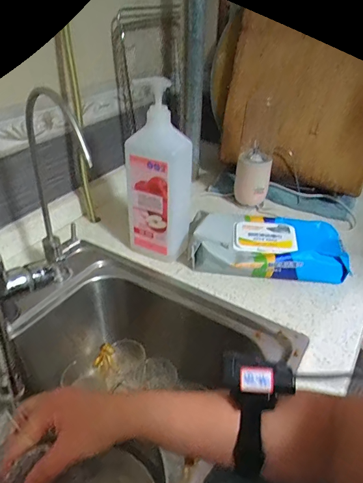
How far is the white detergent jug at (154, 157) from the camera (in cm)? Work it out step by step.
Edge pixels: (157, 76), (157, 258)
Physical size ≈ 29.8 cm
Size in the image = 258 − 76 = 182 px
Focal length ≈ 380 px
Distance from the camera = focal length × physical size ÷ size in the image = 380 × 29.8 ÷ 182 = 62.2 cm
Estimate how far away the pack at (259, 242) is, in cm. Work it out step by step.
Edge pixels: (188, 241), (348, 254)
Physical size ≈ 28.3 cm
Size in the image = √((348 − 188)² + (254 − 241)²) = 161 px
Distance from the camera = focal length × physical size ÷ size in the image = 380 × 28.3 ÷ 161 = 66.8 cm
